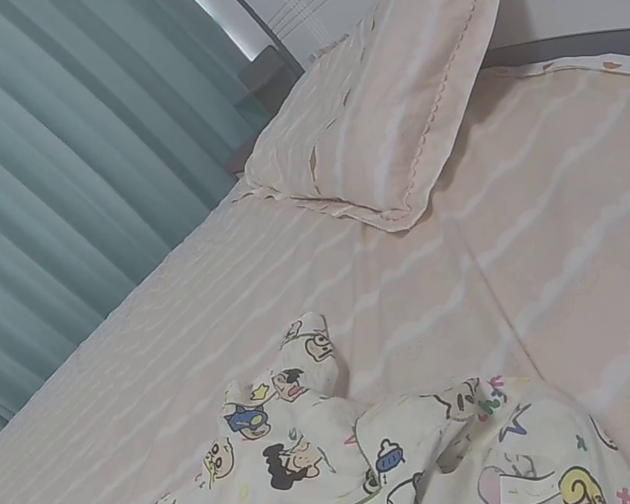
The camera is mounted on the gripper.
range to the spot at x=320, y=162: 60.9 cm
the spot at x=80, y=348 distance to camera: 112.8 cm
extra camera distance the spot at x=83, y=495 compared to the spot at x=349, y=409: 15.7 cm
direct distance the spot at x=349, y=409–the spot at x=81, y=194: 143.1 cm
